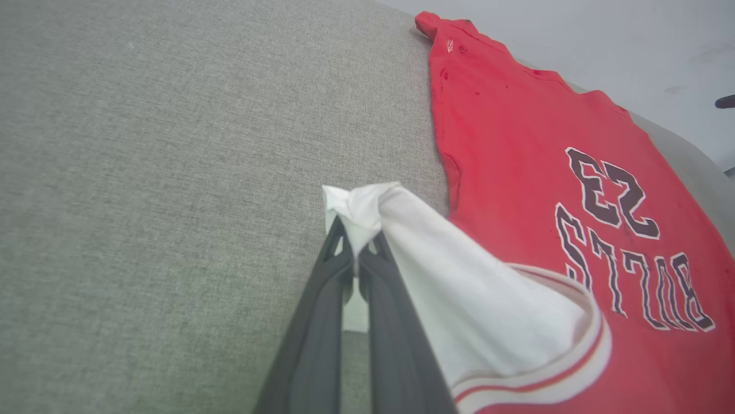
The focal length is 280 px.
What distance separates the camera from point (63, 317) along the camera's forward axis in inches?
3.99

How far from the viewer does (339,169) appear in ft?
0.566

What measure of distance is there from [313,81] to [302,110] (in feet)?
0.108

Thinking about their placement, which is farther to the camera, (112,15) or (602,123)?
(602,123)

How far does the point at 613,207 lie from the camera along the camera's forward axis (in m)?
0.241

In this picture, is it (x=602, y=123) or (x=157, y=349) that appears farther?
(x=602, y=123)

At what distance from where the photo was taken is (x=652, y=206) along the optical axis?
0.263m

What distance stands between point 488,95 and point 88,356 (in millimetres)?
326

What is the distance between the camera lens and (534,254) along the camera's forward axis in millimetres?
183

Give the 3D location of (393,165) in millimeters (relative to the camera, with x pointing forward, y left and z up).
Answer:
(188, -18, 21)

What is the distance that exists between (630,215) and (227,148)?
0.331 metres

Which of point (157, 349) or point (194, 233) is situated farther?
point (194, 233)

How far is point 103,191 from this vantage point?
0.126m

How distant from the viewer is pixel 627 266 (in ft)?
0.678

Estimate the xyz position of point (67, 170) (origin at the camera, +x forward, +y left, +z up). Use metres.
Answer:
(0.125, 0.142, 0.013)

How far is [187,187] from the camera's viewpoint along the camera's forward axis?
0.456 feet

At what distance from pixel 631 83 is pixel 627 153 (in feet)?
1.619
